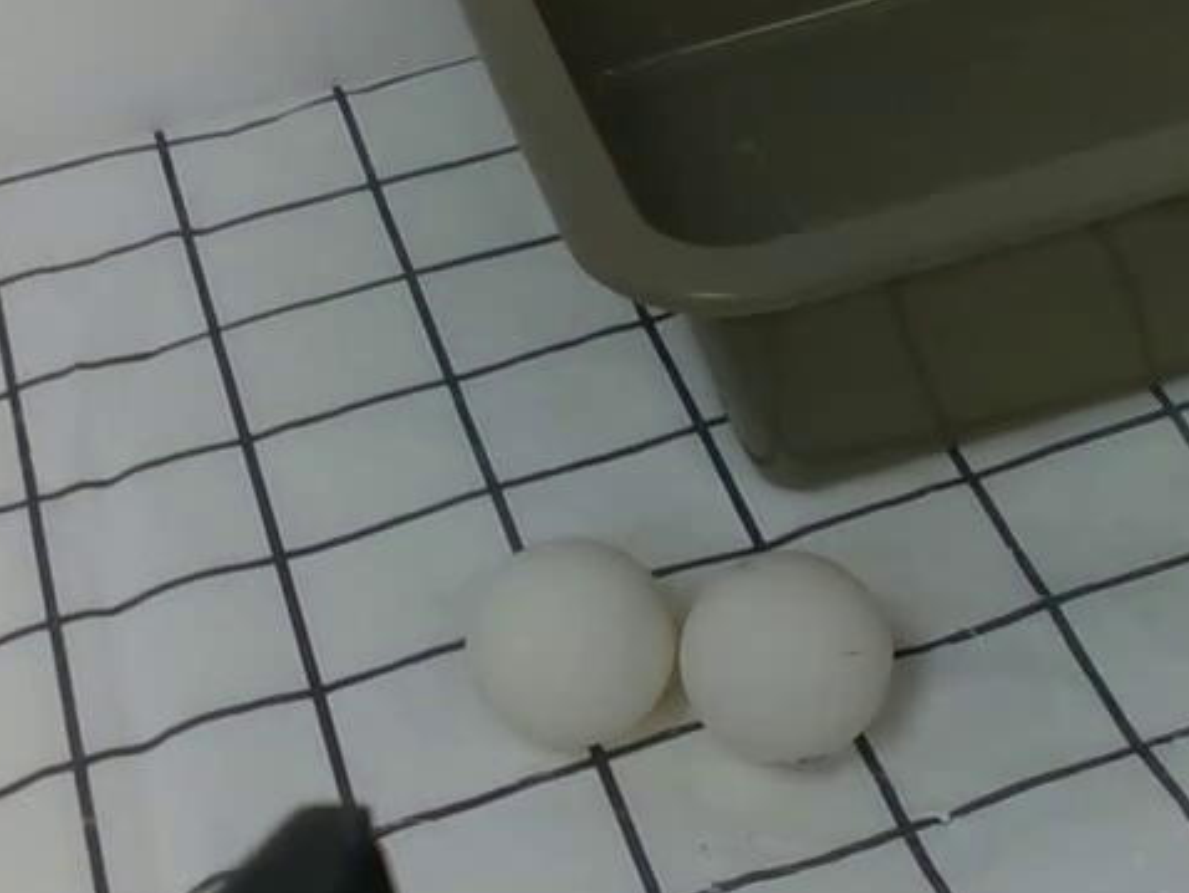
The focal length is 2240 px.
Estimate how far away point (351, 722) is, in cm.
45.1
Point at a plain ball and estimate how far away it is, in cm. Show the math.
Location: (787, 638)
Edges: (693, 706), (880, 612)
Size in the image = √((880 - 693)² + (706 - 612)²) = 209 px
Real size ≈ 4.0 cm
Depth = focal length × real size / size in the image = 2240 × 4.0 / 209 = 42.9 cm
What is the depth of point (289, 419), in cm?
51.9
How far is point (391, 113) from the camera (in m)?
0.601
